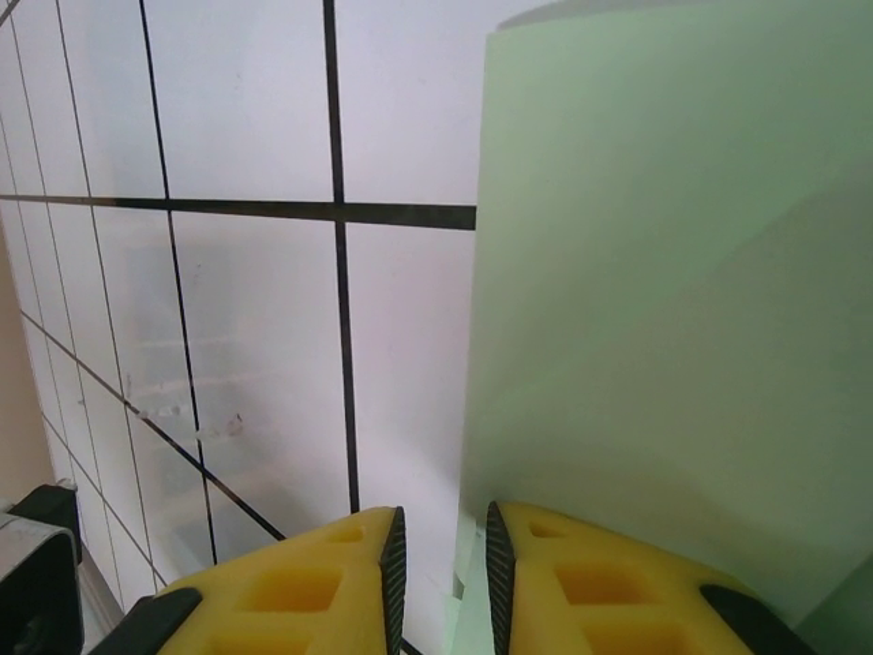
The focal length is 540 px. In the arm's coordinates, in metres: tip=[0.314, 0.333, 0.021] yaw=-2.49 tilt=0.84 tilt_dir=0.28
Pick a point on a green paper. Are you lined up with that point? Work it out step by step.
Green paper: pixel (655, 274)
Where the gripper would land if it went straight down: (481, 513)
Gap right in the image ≈ 0.030 m
Gap up in the image ≈ 0.045 m
Image right, in the arm's axes = (cos(yaw), sin(yaw)) = (cos(-2.49), sin(-2.49)) = (-0.795, -0.606)
Image up, in the arm's axes = (-sin(yaw), cos(yaw)) = (0.606, -0.795)
Move = gap right × image right + gap up × image up = 0.030 × (-0.795, -0.606) + 0.045 × (0.606, -0.795) = (0.003, -0.054) m
Target = tip + move = (0.314, 0.333) + (0.003, -0.054) = (0.317, 0.279) m
Length of the move = √(0.003² + (-0.054)²) = 0.054 m
Lined up (within 0.02 m)? 0.054 ≥ 0.02, so no
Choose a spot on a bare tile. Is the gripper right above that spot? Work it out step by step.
Bare tile: pixel (246, 109)
Where the gripper would land if it went straight down: (481, 513)
Gap right in the image ≈ -0.074 m
Gap up in the image ≈ 0.081 m
Image right, in the arm's axes = (cos(yaw), sin(yaw)) = (cos(-2.49), sin(-2.49)) = (-0.795, -0.606)
Image up, in the arm's axes = (-sin(yaw), cos(yaw)) = (0.606, -0.795)
Move = gap right × image right + gap up × image up = -0.074 × (-0.795, -0.606) + 0.081 × (0.606, -0.795) = (0.108, -0.020) m
Target = tip + move = (0.314, 0.333) + (0.108, -0.020) = (0.422, 0.313) m
Length of the move = √(0.108² + (-0.020)²) = 0.110 m
Lined up (within 0.02 m)? 0.110 ≥ 0.02, so no
